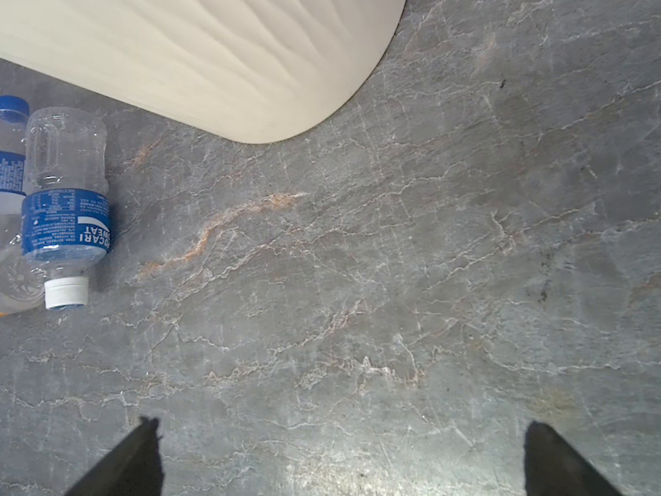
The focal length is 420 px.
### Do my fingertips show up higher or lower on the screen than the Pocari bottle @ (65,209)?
lower

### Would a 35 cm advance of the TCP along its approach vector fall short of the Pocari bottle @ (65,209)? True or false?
false

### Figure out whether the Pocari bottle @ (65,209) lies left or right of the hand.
left

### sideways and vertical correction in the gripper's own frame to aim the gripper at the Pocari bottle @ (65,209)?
left: 22.3 cm and down: 7.0 cm

